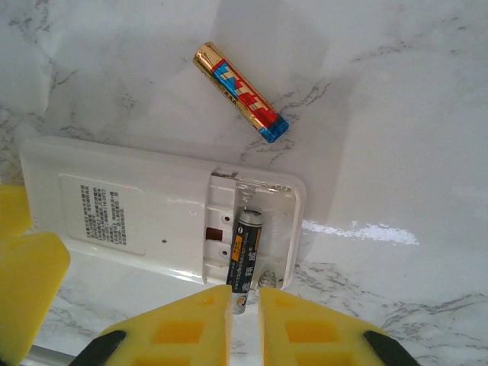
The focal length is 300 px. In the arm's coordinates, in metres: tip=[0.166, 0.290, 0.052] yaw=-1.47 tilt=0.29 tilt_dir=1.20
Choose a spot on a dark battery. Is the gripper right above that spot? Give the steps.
Dark battery: at (246, 235)
Going straight down, the gripper lands at: (267, 249)
Error right in the picture ≈ -0.007 m
Error up in the picture ≈ 0.009 m
Picture right, in the arm's axes = (cos(yaw), sin(yaw)) = (cos(-1.47), sin(-1.47)) = (0.101, -0.995)
Picture up, in the arm's axes = (-sin(yaw), cos(yaw)) = (0.995, 0.101)
Move = error right · picture right + error up · picture up = -0.007 · (0.101, -0.995) + 0.009 · (0.995, 0.101) = (0.008, 0.008) m
Goal = tip + move = (0.166, 0.290) + (0.008, 0.008) = (0.174, 0.298) m
Length of the move = √(0.008² + 0.008²) = 0.011 m
Lined up (within 0.02 m)? 0.011 < 0.02, so yes
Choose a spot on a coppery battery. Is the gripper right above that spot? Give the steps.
Coppery battery: at (209, 59)
Going straight down, the gripper lands at: (267, 249)
Error right in the picture ≈ -0.023 m
Error up in the picture ≈ 0.074 m
Picture right, in the arm's axes = (cos(yaw), sin(yaw)) = (cos(-1.47), sin(-1.47)) = (0.101, -0.995)
Picture up, in the arm's axes = (-sin(yaw), cos(yaw)) = (0.995, 0.101)
Move = error right · picture right + error up · picture up = -0.023 · (0.101, -0.995) + 0.074 · (0.995, 0.101) = (0.071, 0.030) m
Goal = tip + move = (0.166, 0.290) + (0.071, 0.030) = (0.237, 0.320) m
Length of the move = √(0.071² + 0.030²) = 0.077 m
Lined up (within 0.02 m)? 0.077 ≥ 0.02, so no
